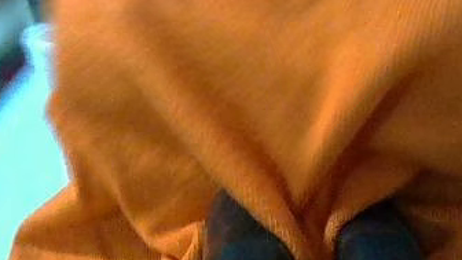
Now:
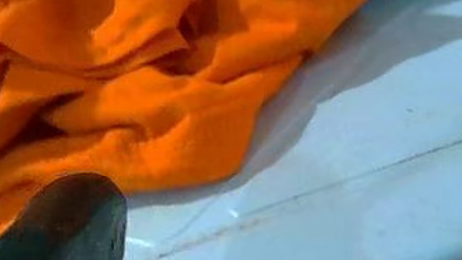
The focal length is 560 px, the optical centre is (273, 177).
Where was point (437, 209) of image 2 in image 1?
out of view
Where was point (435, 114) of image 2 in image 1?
out of view
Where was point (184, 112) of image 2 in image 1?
out of view
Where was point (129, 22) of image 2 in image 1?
out of view
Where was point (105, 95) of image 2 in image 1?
out of view
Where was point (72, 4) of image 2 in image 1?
out of view
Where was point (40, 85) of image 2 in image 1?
out of view
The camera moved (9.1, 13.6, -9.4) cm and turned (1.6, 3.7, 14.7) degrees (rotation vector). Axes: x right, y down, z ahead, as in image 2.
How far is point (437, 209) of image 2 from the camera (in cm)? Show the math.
Match in image 1: out of view, so can't triangulate
Estimated depth ~ 14.0 cm
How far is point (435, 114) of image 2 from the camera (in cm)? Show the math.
Match in image 1: out of view, so can't triangulate
Estimated depth ~ 16.5 cm
